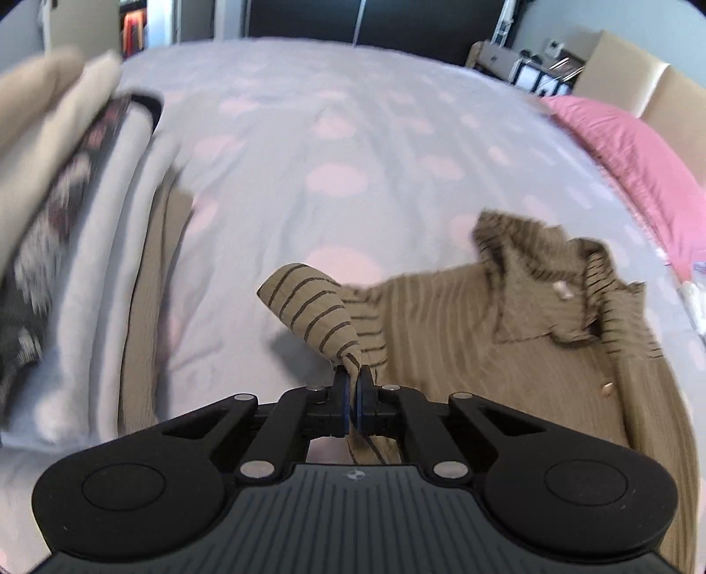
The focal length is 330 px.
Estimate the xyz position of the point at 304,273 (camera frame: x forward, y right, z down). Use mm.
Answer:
(169, -29, -8)

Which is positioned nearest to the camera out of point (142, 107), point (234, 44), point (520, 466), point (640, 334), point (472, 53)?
point (520, 466)

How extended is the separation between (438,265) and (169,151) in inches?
11.33

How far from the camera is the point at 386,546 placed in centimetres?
4.0

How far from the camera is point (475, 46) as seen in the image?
4.482 feet

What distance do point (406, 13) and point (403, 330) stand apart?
1.847 meters

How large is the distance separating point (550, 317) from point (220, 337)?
0.291 metres

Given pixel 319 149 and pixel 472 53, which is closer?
pixel 319 149

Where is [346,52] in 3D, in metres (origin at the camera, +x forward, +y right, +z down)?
(0.765, -0.040, -0.684)

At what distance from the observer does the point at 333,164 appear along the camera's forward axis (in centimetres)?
38.0

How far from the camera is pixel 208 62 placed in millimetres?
594

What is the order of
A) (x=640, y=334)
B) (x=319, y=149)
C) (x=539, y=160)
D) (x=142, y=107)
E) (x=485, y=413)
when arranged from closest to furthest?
(x=485, y=413) < (x=142, y=107) < (x=640, y=334) < (x=319, y=149) < (x=539, y=160)

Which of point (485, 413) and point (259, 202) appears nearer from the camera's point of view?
point (485, 413)

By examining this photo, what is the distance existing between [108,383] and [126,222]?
10.8 centimetres

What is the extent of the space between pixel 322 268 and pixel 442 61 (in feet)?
6.048

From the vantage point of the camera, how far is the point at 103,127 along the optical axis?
0.498ft

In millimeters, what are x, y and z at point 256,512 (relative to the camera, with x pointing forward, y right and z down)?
(45, -18, 39)

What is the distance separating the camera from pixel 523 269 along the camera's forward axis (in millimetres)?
298

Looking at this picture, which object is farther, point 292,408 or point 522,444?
point 292,408

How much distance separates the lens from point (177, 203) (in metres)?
0.251

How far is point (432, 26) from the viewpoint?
133.6cm

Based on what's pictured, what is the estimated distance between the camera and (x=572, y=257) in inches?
12.75

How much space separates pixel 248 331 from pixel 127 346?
0.317 feet
